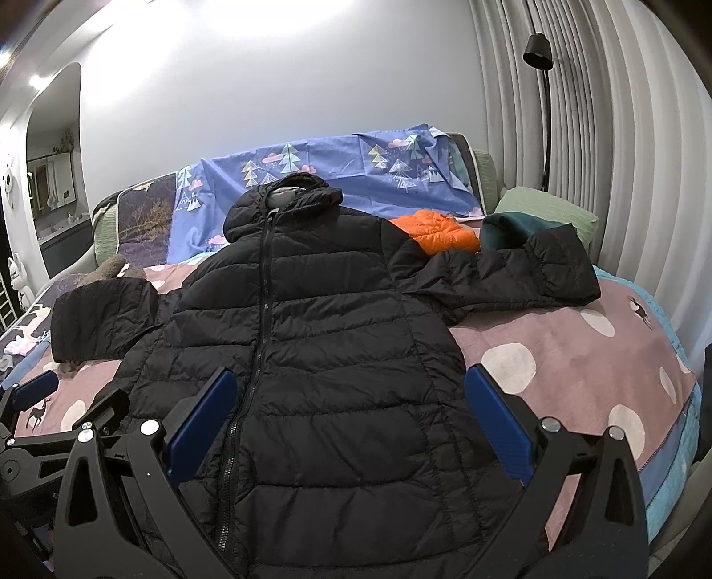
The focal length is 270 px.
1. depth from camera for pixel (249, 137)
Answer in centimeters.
roughly 121.3 cm
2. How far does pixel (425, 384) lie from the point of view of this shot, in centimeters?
roughly 23.3 cm
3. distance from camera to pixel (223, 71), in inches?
roughly 40.6 in
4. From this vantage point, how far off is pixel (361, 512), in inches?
roughly 5.6 in
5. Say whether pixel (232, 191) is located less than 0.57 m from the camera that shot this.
no
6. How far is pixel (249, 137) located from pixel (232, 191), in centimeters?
roughly 36.9 cm
